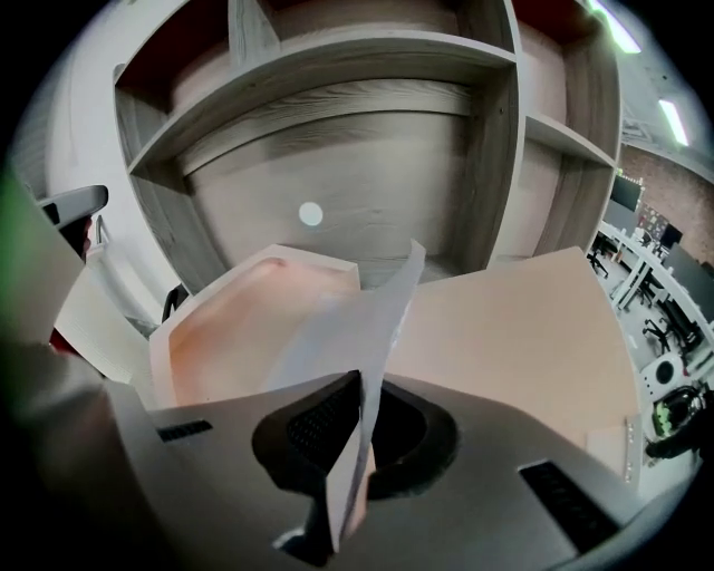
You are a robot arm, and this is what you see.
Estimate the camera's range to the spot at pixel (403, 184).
291 mm
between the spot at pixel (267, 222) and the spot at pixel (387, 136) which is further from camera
the spot at pixel (267, 222)
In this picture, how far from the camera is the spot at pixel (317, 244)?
385 mm
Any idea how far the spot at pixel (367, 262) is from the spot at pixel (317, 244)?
128 mm
